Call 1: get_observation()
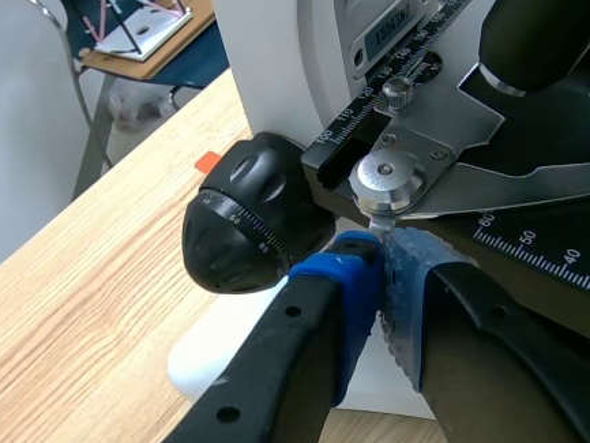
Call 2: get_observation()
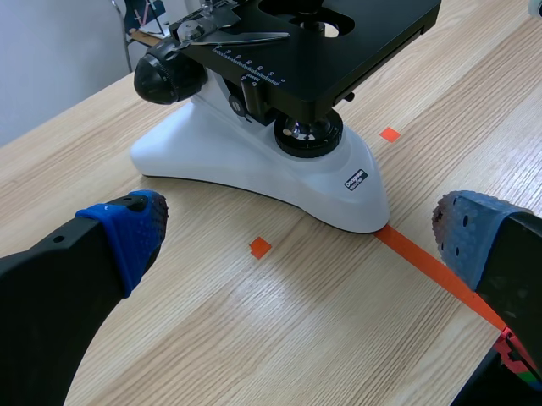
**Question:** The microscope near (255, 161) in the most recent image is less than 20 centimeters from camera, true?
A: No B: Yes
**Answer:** A

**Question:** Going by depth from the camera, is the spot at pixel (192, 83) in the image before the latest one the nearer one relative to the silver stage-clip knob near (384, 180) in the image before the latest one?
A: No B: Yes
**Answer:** A

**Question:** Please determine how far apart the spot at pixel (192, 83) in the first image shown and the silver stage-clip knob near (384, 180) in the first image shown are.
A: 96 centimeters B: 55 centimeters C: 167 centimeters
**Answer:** A

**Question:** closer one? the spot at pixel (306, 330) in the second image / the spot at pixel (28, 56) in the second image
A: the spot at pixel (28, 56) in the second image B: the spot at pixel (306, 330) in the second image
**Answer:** B

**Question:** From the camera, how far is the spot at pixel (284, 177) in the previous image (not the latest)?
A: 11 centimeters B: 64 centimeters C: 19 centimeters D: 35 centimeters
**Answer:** C

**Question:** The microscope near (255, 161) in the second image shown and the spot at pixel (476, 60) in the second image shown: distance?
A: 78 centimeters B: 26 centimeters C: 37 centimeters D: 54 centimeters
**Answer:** C

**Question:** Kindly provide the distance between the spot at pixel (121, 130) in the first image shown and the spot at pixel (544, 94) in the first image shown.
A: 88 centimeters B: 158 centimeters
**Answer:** B

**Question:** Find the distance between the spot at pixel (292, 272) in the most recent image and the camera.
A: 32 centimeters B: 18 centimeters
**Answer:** A

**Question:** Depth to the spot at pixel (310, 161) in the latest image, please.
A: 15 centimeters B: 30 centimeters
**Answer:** B

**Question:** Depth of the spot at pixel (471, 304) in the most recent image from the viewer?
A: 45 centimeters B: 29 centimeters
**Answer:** B

